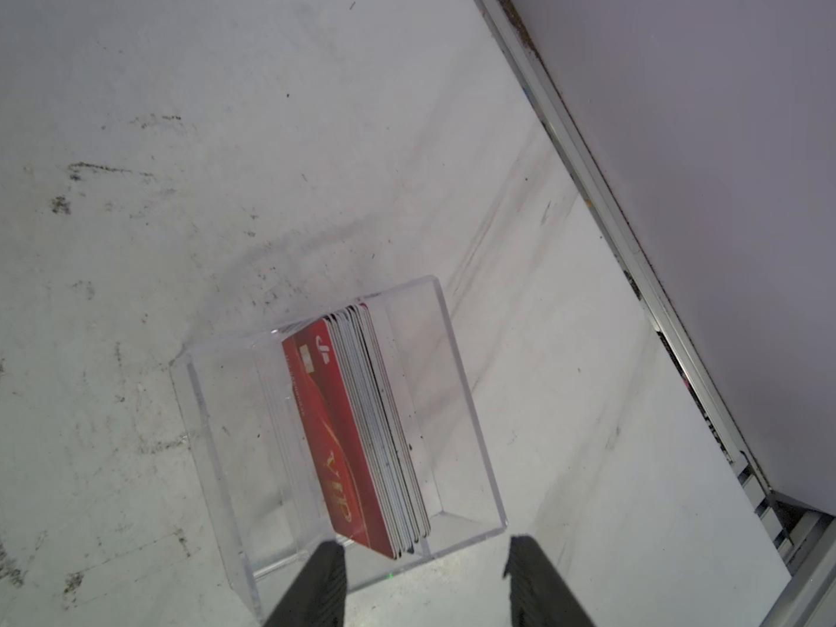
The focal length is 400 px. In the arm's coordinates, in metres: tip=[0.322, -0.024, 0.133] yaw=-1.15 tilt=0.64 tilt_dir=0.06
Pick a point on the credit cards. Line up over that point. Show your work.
Credit cards: pixel (385, 432)
Going straight down, the gripper lands at: (389, 504)
Offset right in the picture ~ -0.002 m
Offset up in the picture ~ 0.024 m
Picture right, in the arm's axes = (cos(yaw), sin(yaw)) = (cos(-1.15), sin(-1.15)) = (0.408, -0.913)
Picture up, in the arm's axes = (-sin(yaw), cos(yaw)) = (0.913, 0.408)
Move = offset right * picture right + offset up * picture up = -0.002 * (0.408, -0.913) + 0.024 * (0.913, 0.408) = (0.021, 0.012) m
Target = tip + move = (0.322, -0.024) + (0.021, 0.012) = (0.343, -0.012) m
Length of the move = sqrt(0.021**2 + 0.012**2) = 0.024 m
Lined up before moving (within 0.02 m)? 0.024 >= 0.02, so no
